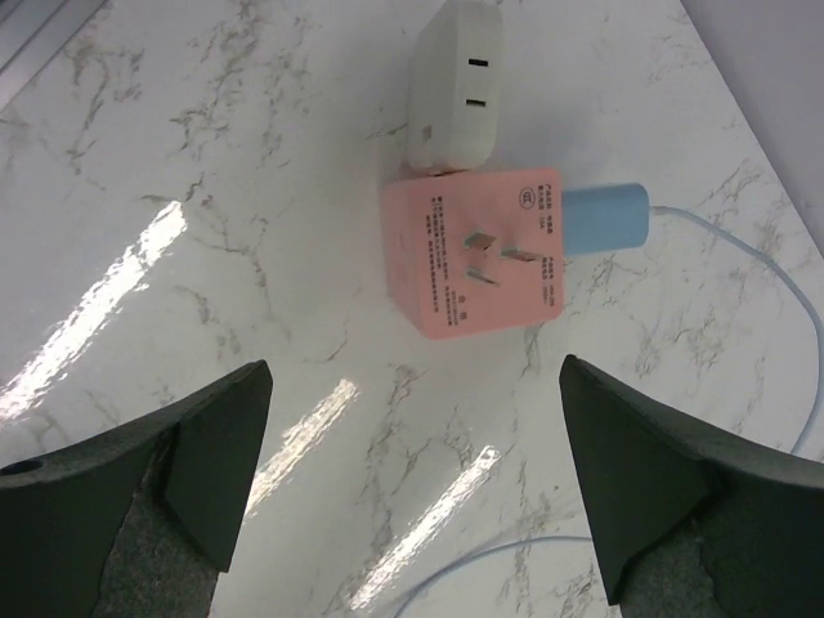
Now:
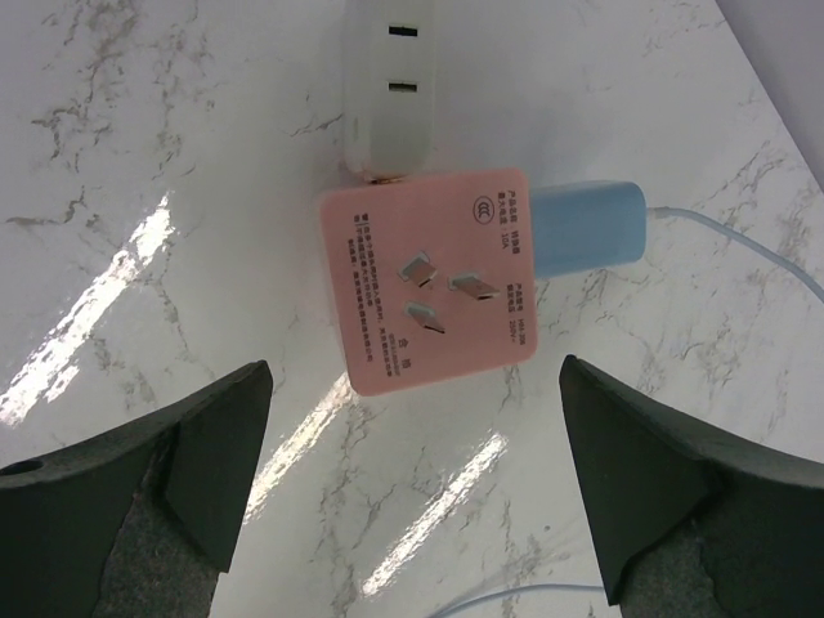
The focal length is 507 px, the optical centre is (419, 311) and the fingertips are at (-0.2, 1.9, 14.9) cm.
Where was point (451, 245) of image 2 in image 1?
[502, 223]
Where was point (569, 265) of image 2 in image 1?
[589, 247]
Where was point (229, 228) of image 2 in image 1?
[312, 211]
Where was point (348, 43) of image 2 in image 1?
[419, 67]
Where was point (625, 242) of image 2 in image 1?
[632, 232]
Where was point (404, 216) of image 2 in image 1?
[469, 200]
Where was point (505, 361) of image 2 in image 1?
[538, 318]
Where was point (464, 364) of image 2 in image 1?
[507, 318]
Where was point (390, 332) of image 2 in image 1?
[453, 290]
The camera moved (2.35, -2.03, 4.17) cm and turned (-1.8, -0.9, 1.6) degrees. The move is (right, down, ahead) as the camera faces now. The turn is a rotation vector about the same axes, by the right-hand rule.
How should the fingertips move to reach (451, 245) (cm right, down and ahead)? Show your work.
Same point in image 1: (502, 223)
Lens distortion: small
Without the rotation = (502, 223) rotated by (1.8, 0.9, -1.6) degrees = (508, 204)
Shift in x = 508 − 451 = 57 px
Pixels from centre = 508 − 419 = 89 px
Depth = (focal length × move right − pixels from centre × move ahead) / shift = (507 × 2.35 − 89 × 4.17) / 57 = (1191.45 − 371.13) / 57 = 820.32 / 57 = 14.4 cm
Right of the camera = (x − centre x) × depth / focal length = (451 − 419) × 14.4 / 507 = 0.9 cm
Down from the camera = (y − centre y) × depth / focal length = (245 − 311) × 14.4 / 507 = -1.9 cm
From the fingertips = (right, down, depth) − fingertips = (0.9, -1.9, 14.4) − (-0.2, 1.9, 14.9) = (1.1, -3.8, -0.5) cm
Between the fingers? no
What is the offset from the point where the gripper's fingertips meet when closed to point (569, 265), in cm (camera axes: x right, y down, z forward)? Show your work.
Same point in image 1: (589, 247)
Lens distortion: small
Without the rotation = (589, 247) rotated by (1.8, 0.9, -1.6) degrees = (597, 225)
Shift in y = 225 − 265 = -40 px
Pixels from centre = 225 − 311 = -86 px
Depth = (focal length × move down − pixels from centre × move ahead) / shift = (507 × (-2.03) − (-86) × 4.17) / (-40) = (-1029.21 − (-358.62)) / (-40) = -670.59 / (-40) = 16.8 cm
Right of the camera = (x − centre x) × depth / focal length = (569 − 419) × 16.8 / 507 = 5.0 cm
Down from the camera = (y − centre y) × depth / focal length = (265 − 311) × 16.8 / 507 = -1.5 cm
From the fingertips = (right, down, depth) − fingertips = (5.0, -1.5, 16.8) − (-0.2, 1.9, 14.9) = (5.2, -3.4, 1.9) cm
Between the fingers? no
